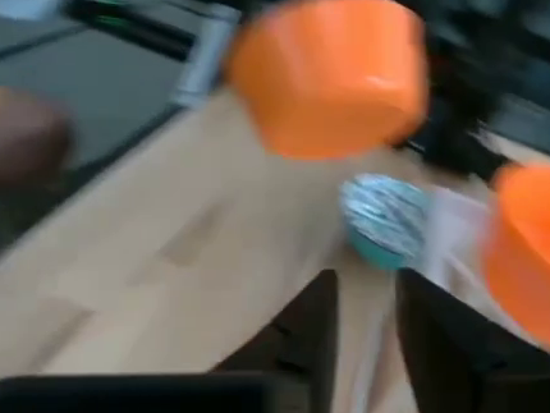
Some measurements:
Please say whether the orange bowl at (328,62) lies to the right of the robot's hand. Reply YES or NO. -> NO.
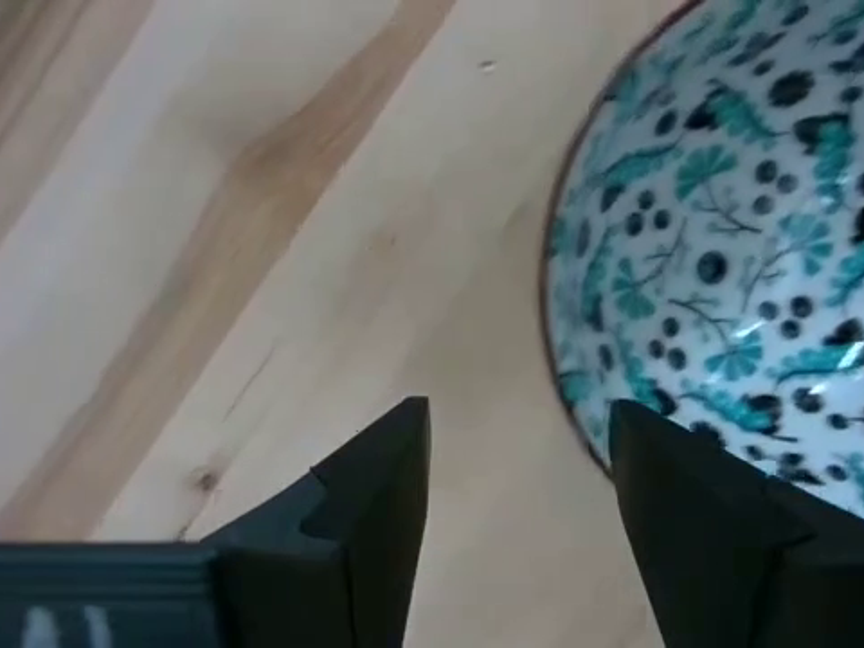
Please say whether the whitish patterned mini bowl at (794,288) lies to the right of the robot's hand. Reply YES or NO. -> YES.
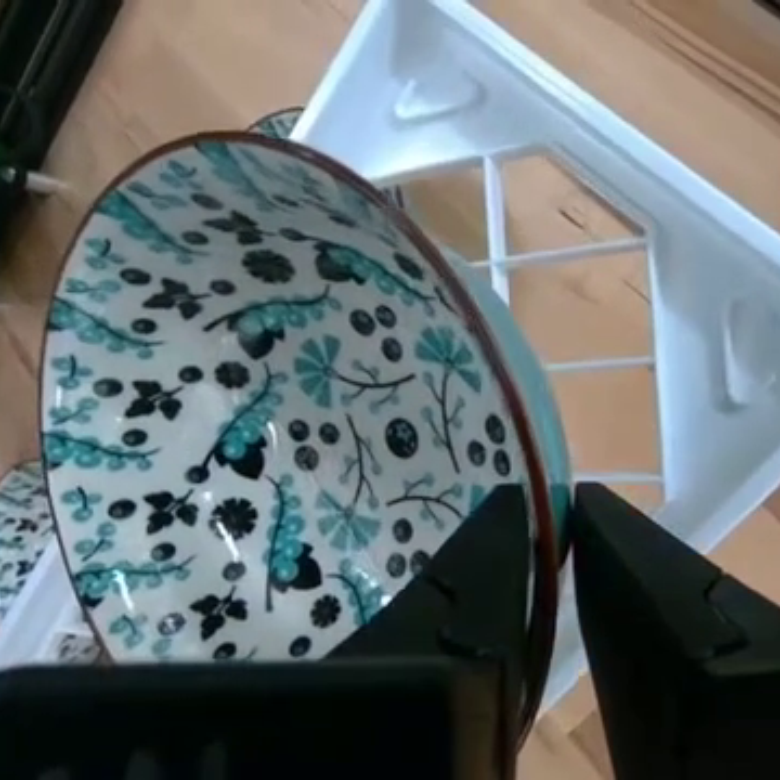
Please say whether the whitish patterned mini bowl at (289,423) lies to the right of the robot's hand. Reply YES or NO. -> NO.
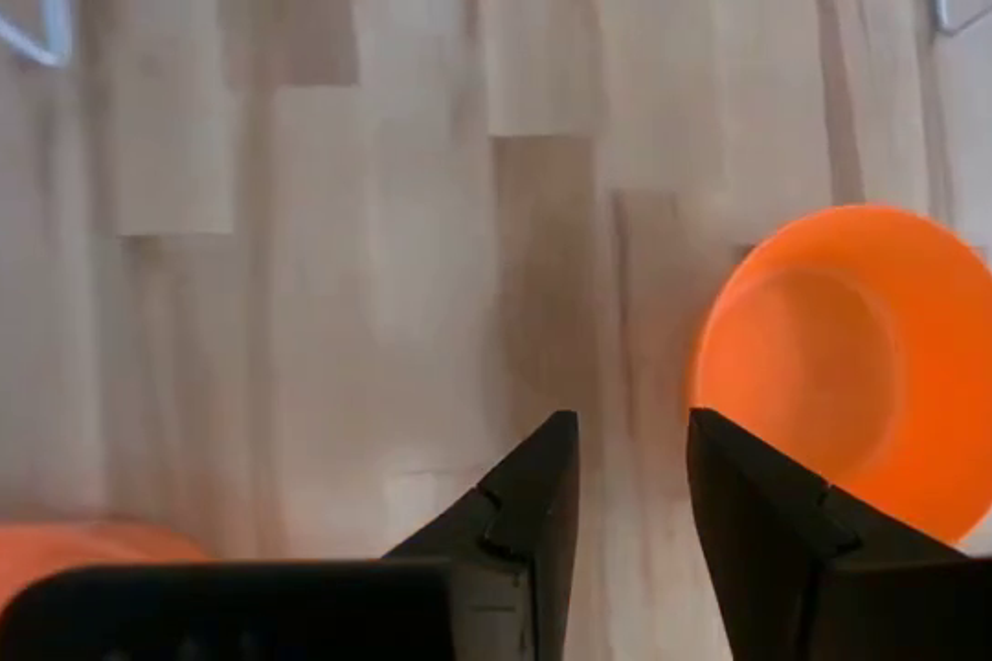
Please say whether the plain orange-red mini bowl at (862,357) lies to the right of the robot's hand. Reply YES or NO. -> YES.
